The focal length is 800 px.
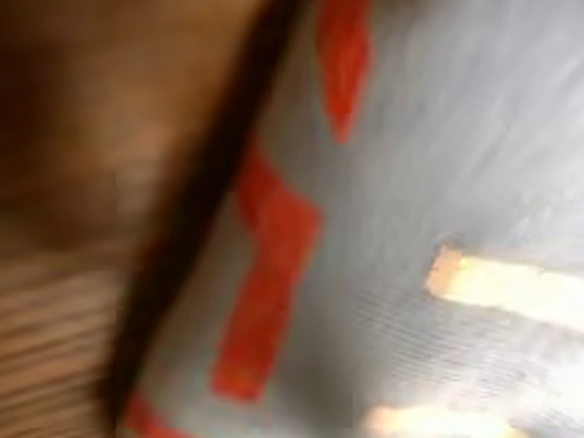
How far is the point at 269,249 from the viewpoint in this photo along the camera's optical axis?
0.344ft

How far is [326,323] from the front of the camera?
0.11m

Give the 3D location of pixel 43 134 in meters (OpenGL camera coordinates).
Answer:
(-0.028, 0.009, -0.089)

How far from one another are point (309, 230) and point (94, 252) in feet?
0.09

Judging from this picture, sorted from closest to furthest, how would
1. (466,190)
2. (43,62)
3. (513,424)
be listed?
(43,62) < (466,190) < (513,424)

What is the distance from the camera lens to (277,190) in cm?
10.0

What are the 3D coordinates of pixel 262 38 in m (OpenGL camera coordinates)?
(-0.003, 0.020, -0.090)

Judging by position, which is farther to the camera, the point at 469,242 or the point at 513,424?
the point at 513,424

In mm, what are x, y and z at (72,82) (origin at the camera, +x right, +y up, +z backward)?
(-24, 15, -87)

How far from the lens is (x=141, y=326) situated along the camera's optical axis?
0.359ft

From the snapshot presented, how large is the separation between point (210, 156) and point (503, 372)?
0.206 ft

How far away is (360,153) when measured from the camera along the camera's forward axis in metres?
0.10

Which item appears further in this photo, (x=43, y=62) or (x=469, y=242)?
(x=469, y=242)

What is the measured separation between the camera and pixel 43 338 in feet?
0.35

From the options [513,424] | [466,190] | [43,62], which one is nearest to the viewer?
[43,62]

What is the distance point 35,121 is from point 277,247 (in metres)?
0.03

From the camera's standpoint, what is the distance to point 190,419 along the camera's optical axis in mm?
119

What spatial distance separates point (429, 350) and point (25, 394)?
5.9 centimetres

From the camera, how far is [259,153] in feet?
0.32

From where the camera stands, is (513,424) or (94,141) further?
(513,424)

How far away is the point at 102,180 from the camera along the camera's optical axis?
9.5 cm

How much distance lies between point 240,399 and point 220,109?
0.155 ft

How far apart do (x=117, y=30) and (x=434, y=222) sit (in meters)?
0.05
